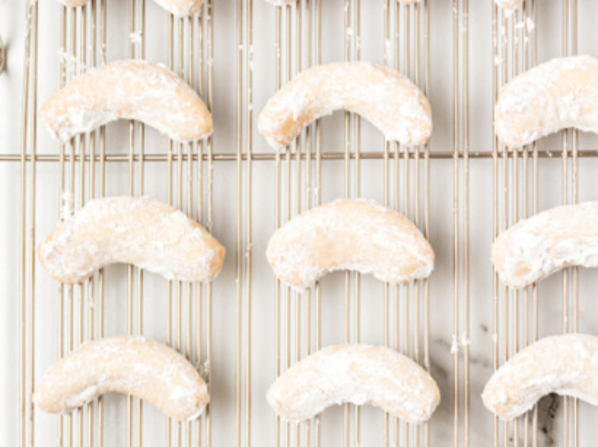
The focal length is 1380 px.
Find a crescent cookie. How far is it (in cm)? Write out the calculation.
Location: (130, 242)
Endpoints: (44, 239), (223, 246)
Apparent size = sqrt((223 - 44)^2 + (246 - 239)^2) = 179 px
Real size ≈ 7.0 cm
Depth = focal length * real size / apparent size = 1380 * 7.0 / 179 = 54.0 cm
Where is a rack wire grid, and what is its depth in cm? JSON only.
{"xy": [355, 444], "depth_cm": 55.7}
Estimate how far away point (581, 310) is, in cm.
55.7
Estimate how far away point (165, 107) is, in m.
0.538
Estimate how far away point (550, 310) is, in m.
0.557
